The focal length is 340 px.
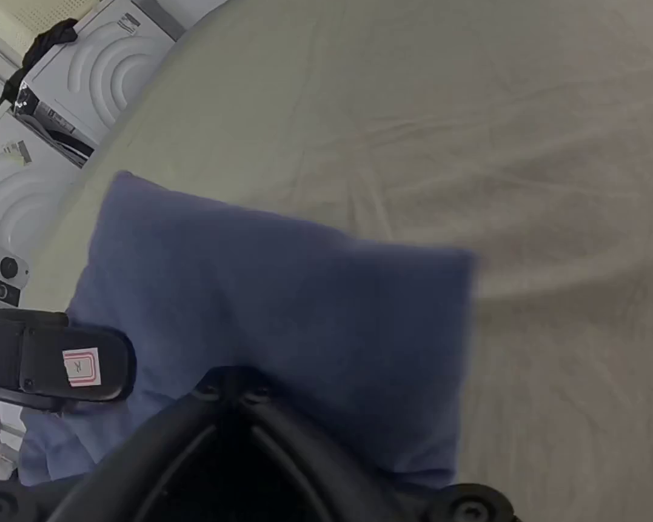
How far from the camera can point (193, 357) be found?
114 millimetres

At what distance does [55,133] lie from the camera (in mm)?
818

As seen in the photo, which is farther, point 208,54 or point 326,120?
point 208,54

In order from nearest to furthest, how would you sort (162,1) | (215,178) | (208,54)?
(215,178), (208,54), (162,1)

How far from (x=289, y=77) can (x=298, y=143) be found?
107 mm

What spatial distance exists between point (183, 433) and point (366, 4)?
1.199 feet

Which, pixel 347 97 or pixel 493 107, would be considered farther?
pixel 347 97

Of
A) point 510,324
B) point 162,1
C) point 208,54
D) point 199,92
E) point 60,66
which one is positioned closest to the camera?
point 510,324

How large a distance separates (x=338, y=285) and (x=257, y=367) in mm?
36

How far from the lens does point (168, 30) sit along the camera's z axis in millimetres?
1153

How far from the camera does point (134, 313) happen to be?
0.124 meters

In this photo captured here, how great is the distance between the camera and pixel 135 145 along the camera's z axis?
48.9cm

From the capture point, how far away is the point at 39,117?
2.528 feet

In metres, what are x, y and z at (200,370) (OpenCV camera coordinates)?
(-0.043, 0.040, 0.113)

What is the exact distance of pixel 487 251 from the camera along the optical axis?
0.118 metres

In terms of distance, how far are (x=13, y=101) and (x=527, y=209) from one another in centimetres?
144.2

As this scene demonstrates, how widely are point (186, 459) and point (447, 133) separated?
16.2 centimetres

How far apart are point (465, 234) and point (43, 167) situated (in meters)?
1.124

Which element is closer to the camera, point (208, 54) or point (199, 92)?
point (199, 92)

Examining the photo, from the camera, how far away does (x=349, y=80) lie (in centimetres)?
22.1

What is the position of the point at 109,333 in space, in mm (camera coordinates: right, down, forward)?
(-94, 35, 130)

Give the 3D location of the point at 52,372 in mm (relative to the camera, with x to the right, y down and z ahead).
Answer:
(-121, 57, 118)

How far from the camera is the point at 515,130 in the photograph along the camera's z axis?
0.132 metres
